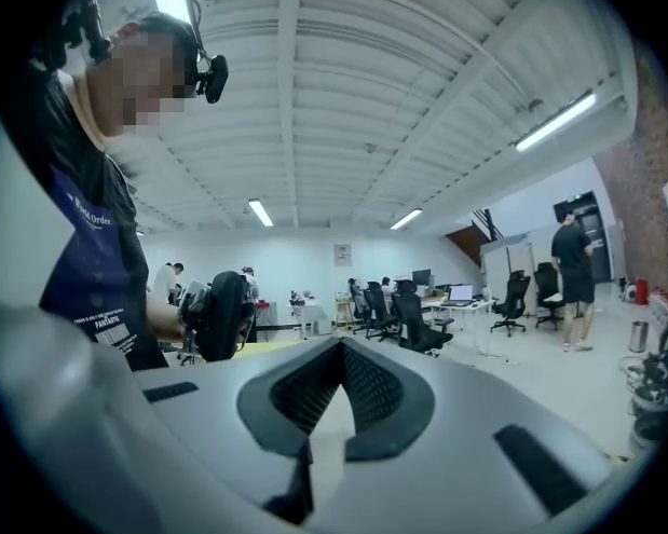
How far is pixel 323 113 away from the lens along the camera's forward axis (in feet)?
4.440

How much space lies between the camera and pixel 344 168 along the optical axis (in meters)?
2.373

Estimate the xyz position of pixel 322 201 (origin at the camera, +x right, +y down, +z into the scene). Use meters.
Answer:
(-0.272, -1.471, 3.466)

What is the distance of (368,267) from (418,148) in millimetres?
3213

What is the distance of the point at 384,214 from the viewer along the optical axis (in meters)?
4.245

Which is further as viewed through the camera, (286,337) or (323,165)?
(286,337)

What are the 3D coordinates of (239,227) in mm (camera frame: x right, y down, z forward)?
(-2698, -1106, 4180)

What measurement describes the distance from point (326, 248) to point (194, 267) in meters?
3.751

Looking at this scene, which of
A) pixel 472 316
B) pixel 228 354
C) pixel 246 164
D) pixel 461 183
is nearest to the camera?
pixel 228 354

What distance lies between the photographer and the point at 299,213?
4.002 m

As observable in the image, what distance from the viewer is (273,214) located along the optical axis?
12.930 ft

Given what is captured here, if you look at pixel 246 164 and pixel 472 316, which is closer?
pixel 246 164

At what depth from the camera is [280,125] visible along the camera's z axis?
4.759ft

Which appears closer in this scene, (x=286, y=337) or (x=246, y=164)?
(x=246, y=164)

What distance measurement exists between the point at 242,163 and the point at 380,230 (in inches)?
154.36

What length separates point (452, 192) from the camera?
2.819 m

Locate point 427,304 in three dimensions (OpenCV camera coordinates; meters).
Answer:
(1.330, 0.551, 2.095)

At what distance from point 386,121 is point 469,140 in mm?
1292

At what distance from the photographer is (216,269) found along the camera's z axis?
3.885 meters

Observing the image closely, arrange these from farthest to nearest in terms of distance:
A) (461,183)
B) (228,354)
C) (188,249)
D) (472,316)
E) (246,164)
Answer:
1. (188,249)
2. (472,316)
3. (461,183)
4. (246,164)
5. (228,354)

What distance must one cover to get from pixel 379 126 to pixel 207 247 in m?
4.861

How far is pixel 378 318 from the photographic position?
2.677 m

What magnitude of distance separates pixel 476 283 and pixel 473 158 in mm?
5201
